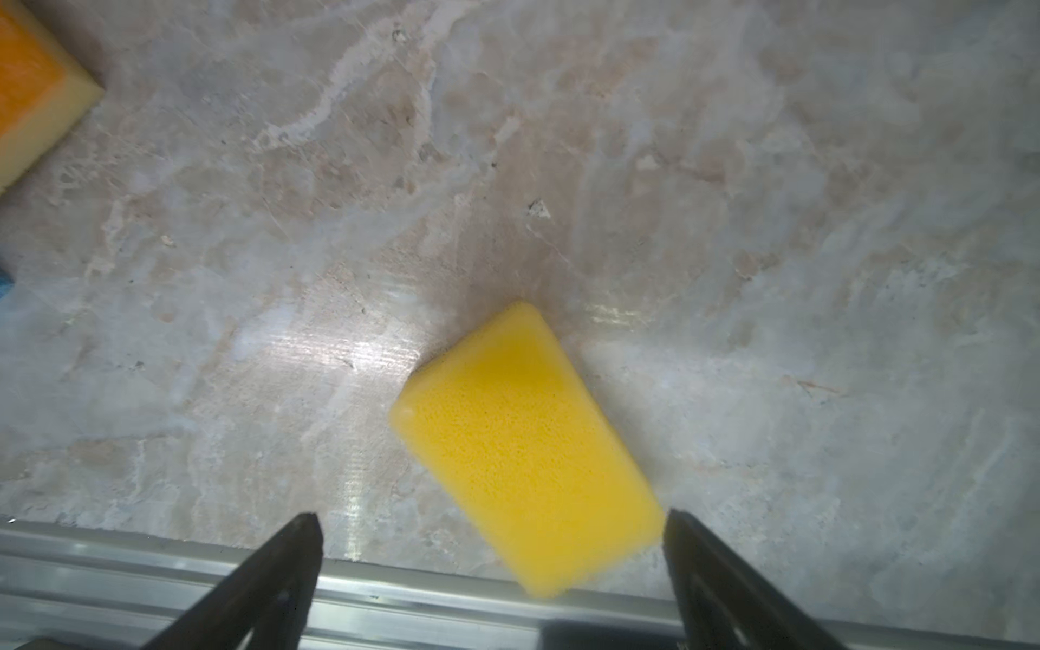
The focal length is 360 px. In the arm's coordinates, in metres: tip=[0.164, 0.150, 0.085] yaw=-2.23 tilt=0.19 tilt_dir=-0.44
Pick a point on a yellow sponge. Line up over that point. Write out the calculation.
Yellow sponge: at (496, 416)
Spot straight below the gripper: (494, 424)
Offset right in the image ≈ 0.001 m
Offset up in the image ≈ 0.003 m
Image right, in the arm's axes = (cos(yaw), sin(yaw)) = (cos(-2.23), sin(-2.23)) = (-0.612, -0.790)
Image up, in the arm's axes = (-sin(yaw), cos(yaw)) = (0.790, -0.612)
Move = offset right · image right + offset up · image up = 0.001 · (-0.612, -0.790) + 0.003 · (0.790, -0.612) = (0.002, -0.003) m
New position = tip + move = (0.164, 0.150) + (0.002, -0.003) = (0.166, 0.147) m
Length of the move = √(0.002² + (-0.003)²) = 0.004 m
Lined up before moving (within 0.02 m)? 0.004 < 0.02, so yes
